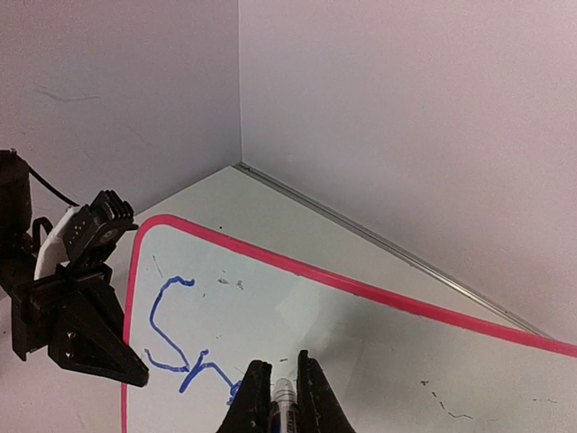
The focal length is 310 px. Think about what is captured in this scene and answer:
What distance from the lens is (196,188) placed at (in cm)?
66.8

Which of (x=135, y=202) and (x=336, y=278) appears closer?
(x=336, y=278)

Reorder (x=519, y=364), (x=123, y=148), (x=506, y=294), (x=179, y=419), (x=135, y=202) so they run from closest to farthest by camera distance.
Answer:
(x=519, y=364) < (x=179, y=419) < (x=506, y=294) < (x=123, y=148) < (x=135, y=202)

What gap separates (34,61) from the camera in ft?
1.059

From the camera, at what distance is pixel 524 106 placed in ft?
0.995

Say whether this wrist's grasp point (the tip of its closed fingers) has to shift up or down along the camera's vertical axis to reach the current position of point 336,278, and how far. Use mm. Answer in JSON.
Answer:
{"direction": "up", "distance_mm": 23}

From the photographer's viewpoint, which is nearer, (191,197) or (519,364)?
(519,364)

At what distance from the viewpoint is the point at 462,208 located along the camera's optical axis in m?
0.440

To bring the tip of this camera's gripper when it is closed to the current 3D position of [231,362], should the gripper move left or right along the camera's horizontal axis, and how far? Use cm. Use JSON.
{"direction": "left", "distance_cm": 3.1}

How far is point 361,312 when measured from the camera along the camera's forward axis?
0.141 m

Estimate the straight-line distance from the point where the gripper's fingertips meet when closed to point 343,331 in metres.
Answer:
0.057

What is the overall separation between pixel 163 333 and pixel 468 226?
0.466 metres

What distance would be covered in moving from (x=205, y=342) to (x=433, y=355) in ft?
0.413

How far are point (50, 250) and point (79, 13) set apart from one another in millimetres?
402

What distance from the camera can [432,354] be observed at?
130mm

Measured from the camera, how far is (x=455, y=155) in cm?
41.1

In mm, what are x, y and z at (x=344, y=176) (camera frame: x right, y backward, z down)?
(120, -583, -80)

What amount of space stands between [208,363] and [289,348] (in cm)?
5.5

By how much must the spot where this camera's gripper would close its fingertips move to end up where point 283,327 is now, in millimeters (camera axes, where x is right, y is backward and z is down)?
(-2, -60, 5)

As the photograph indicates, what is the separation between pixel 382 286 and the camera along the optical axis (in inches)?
18.88

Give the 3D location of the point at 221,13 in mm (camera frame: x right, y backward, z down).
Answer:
(-124, -530, -417)

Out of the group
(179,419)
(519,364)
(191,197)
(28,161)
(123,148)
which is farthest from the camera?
(191,197)

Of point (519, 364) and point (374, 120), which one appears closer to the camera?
point (519, 364)

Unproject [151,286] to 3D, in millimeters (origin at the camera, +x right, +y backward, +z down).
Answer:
(-82, -180, 43)

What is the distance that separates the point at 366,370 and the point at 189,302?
4.13 inches

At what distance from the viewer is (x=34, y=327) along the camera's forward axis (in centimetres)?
16.0

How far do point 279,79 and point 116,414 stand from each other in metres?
0.625
